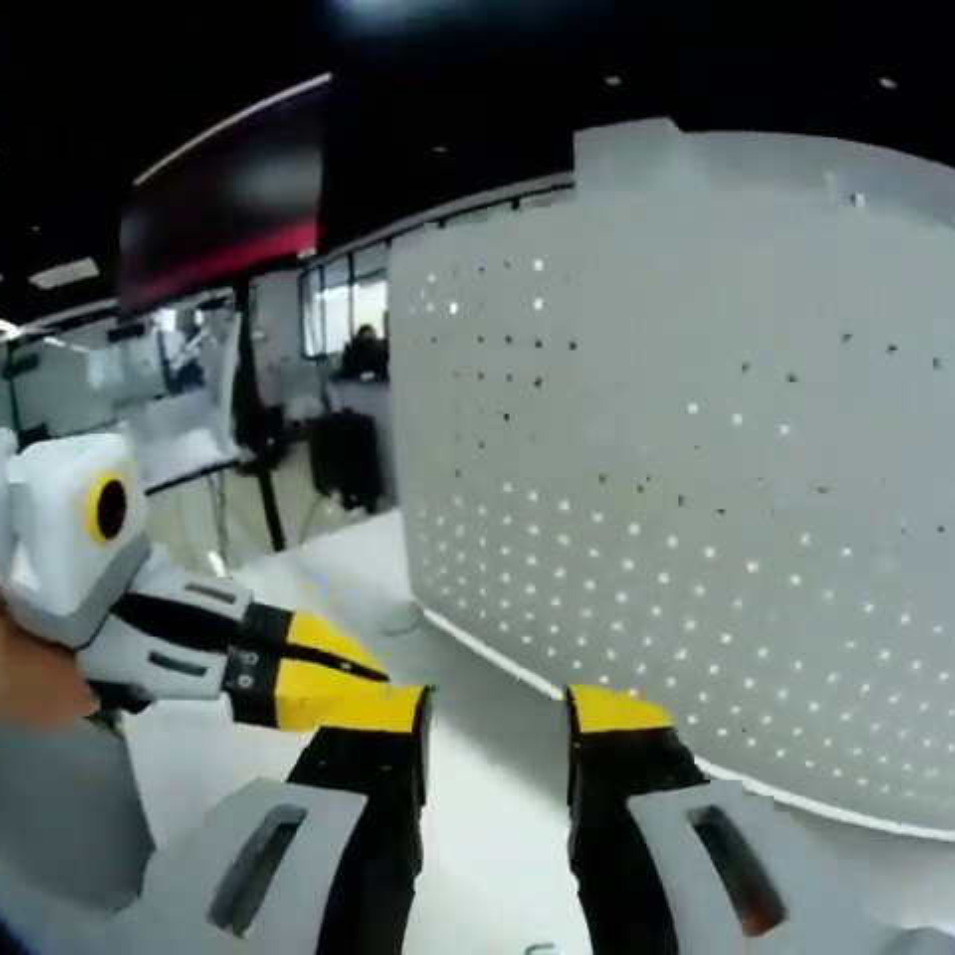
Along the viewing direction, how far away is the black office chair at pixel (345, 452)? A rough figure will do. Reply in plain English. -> The camera depth at the black office chair at pixel (345, 452) is 2596 millimetres.
